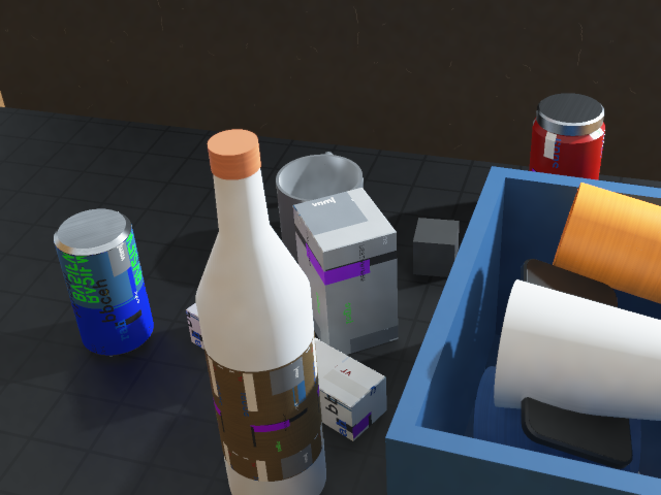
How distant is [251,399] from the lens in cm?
63.9

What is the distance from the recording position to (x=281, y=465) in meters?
0.681

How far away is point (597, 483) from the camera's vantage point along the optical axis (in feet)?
1.681

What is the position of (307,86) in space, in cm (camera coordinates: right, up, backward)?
(-3.3, 23.0, -136.1)

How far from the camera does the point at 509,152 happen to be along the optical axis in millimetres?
1325

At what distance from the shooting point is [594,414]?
59.1 centimetres

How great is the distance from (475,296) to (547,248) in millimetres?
112

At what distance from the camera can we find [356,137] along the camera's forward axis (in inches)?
54.62

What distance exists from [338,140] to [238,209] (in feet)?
2.754

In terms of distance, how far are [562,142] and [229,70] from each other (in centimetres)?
61.2

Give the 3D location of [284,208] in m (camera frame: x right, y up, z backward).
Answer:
(-0.045, 0.038, -0.936)

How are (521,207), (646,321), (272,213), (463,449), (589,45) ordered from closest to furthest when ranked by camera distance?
(463,449)
(646,321)
(521,207)
(272,213)
(589,45)

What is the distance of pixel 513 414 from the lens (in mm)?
632

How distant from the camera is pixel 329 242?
78.1 cm

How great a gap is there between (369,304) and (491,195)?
155 mm

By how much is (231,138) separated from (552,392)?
0.809 feet

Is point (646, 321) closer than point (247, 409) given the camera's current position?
Yes

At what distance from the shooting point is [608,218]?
66.4 cm

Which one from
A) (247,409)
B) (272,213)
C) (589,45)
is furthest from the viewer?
(589,45)

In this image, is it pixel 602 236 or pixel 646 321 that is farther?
pixel 602 236

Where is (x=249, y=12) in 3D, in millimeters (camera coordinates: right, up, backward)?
(-112, 324, -1319)

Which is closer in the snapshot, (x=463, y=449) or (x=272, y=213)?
(x=463, y=449)

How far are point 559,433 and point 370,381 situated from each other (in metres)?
0.216
